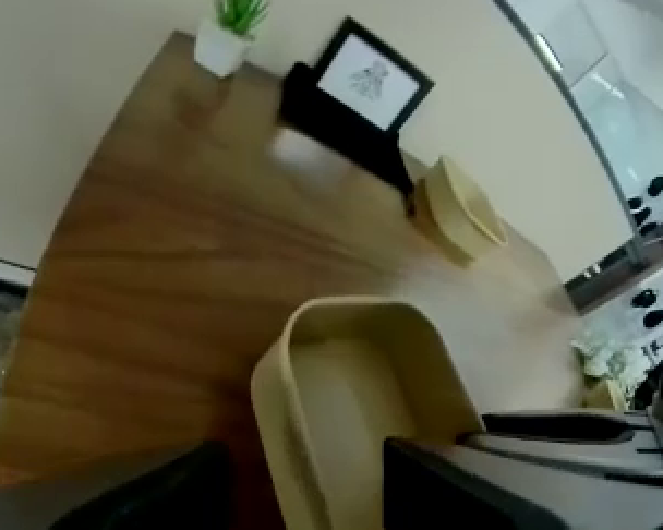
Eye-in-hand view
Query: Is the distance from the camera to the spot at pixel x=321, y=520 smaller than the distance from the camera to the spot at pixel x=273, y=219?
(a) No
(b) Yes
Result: (b) Yes
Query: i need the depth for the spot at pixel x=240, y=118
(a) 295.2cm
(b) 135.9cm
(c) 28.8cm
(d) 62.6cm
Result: (c) 28.8cm
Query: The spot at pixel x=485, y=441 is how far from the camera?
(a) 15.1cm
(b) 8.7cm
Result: (a) 15.1cm
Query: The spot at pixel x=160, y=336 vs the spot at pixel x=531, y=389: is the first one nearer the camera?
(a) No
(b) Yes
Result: (b) Yes
